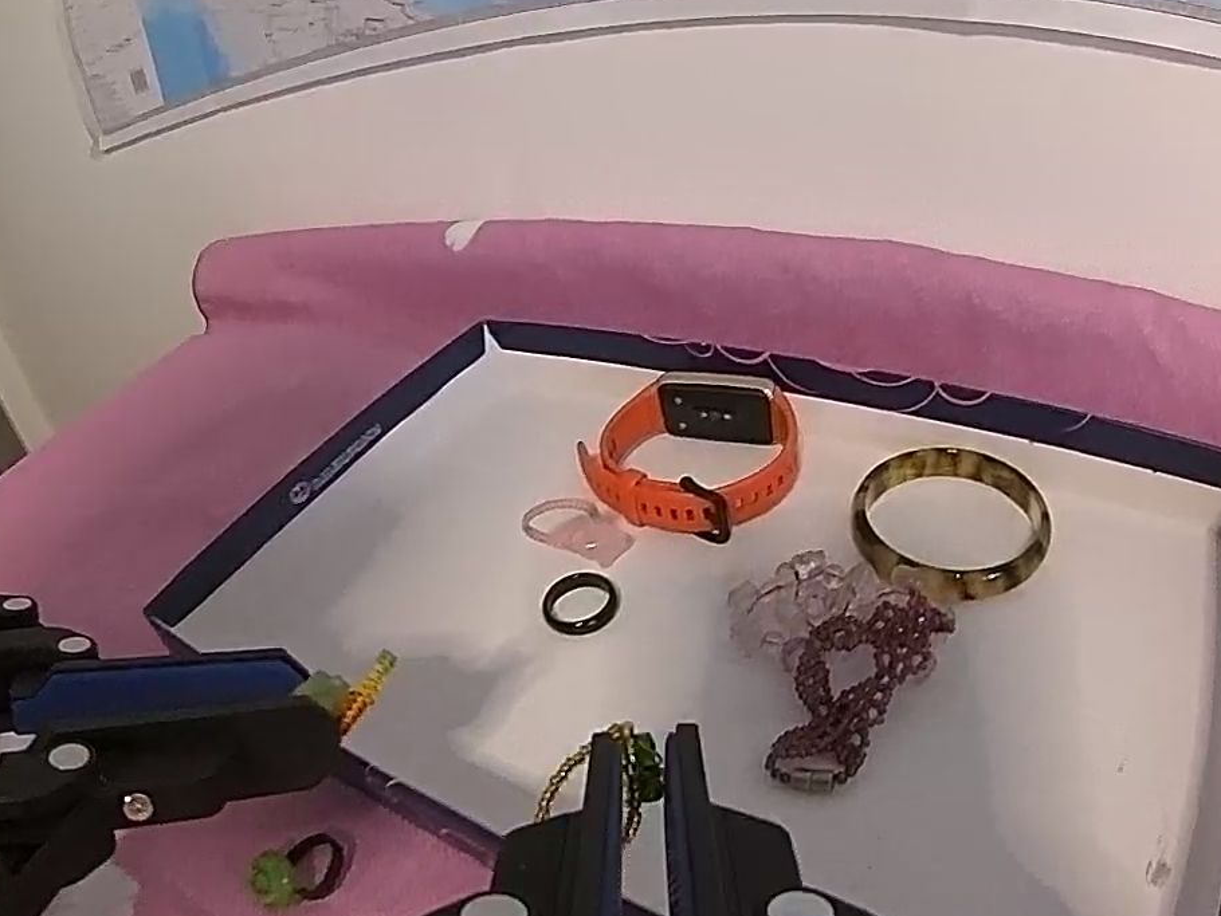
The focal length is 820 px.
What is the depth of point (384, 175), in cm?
42.7
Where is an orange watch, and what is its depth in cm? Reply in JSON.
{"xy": [723, 411], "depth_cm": 27.9}
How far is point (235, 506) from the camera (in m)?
0.323
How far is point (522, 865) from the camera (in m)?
0.090
